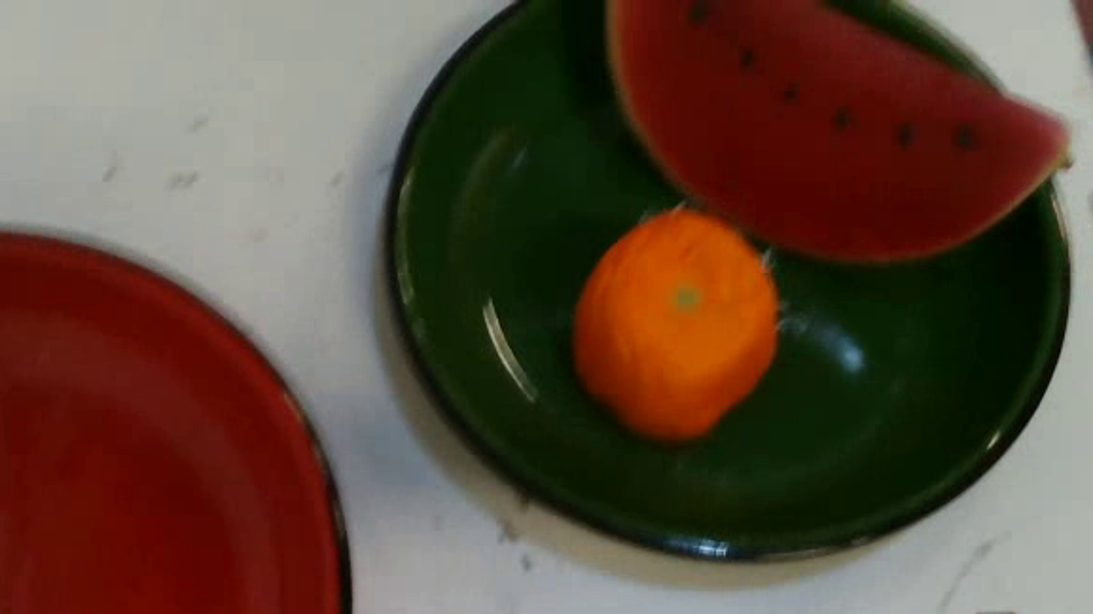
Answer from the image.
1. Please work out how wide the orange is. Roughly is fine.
Around 66 mm.
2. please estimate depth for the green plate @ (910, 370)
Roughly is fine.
Around 392 mm.
